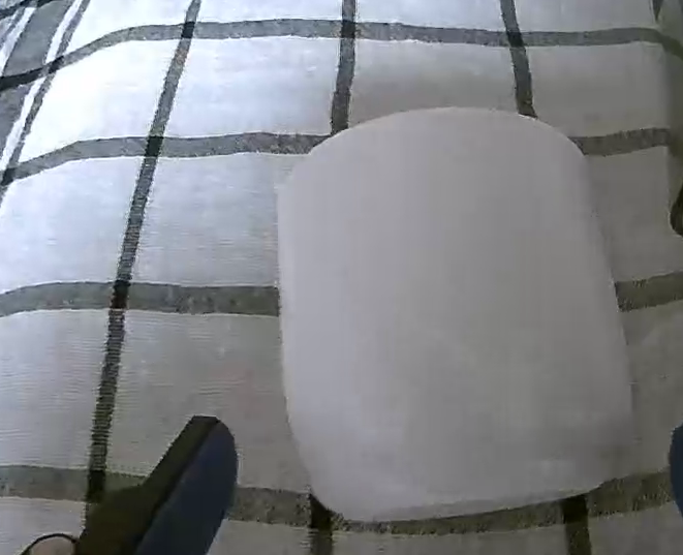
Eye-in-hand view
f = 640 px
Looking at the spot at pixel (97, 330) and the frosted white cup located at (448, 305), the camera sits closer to the frosted white cup located at (448, 305).
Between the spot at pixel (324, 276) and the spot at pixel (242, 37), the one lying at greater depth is the spot at pixel (242, 37).
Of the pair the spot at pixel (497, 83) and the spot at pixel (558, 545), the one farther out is the spot at pixel (497, 83).
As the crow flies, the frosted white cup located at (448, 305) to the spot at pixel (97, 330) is 5 inches.
